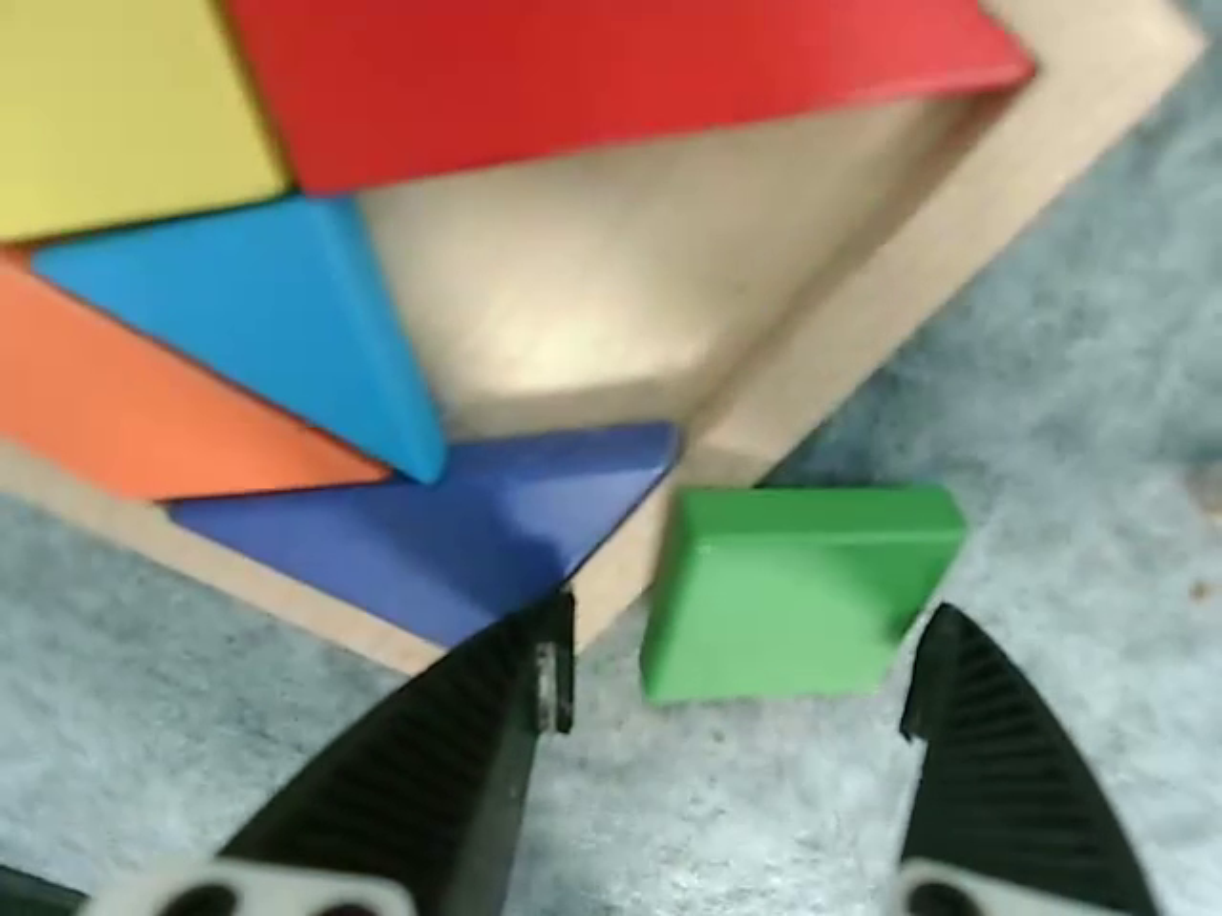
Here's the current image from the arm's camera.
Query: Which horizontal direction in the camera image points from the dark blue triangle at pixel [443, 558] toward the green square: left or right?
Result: Right.
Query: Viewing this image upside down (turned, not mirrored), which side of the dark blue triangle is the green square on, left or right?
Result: Left.
